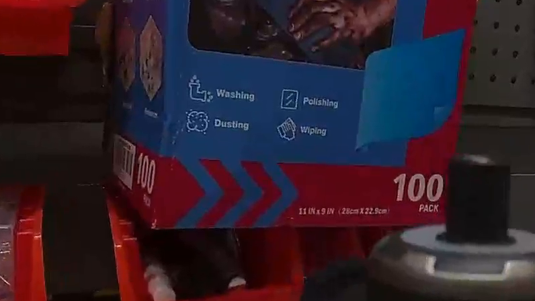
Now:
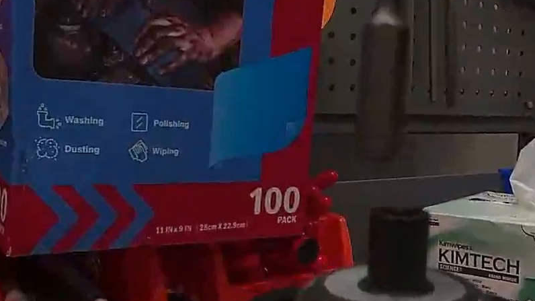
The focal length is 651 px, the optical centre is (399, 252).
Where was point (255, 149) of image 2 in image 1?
[402, 133]
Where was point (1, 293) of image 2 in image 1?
[142, 266]
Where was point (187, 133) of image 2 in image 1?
[336, 113]
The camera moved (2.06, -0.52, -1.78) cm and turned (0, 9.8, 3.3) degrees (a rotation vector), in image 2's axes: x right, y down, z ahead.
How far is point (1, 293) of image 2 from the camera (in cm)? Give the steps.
Same point in image 1: (142, 266)
Lens distortion: too large to triangulate
Depth ≈ 35.8 cm
